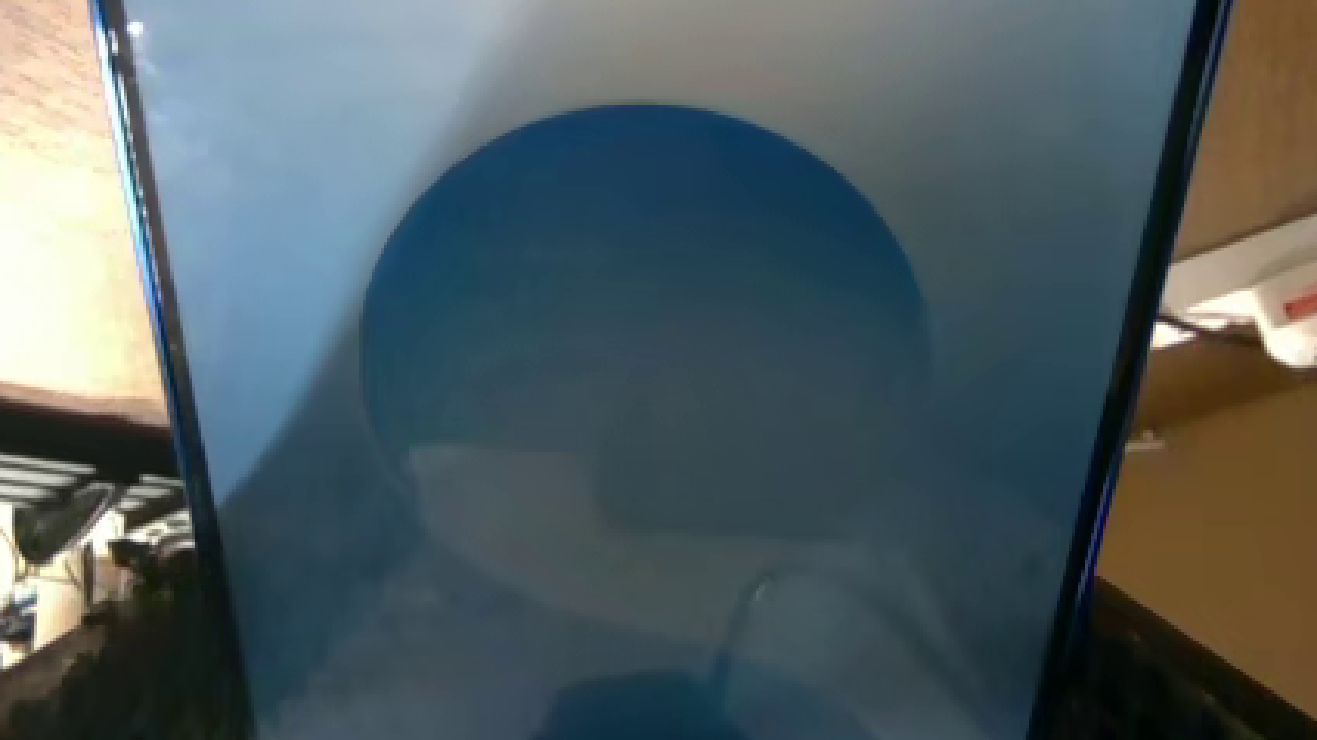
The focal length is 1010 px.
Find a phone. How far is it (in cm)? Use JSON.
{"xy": [661, 23], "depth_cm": 6.6}
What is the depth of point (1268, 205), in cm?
45.1
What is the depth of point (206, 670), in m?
0.084
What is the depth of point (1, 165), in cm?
26.7
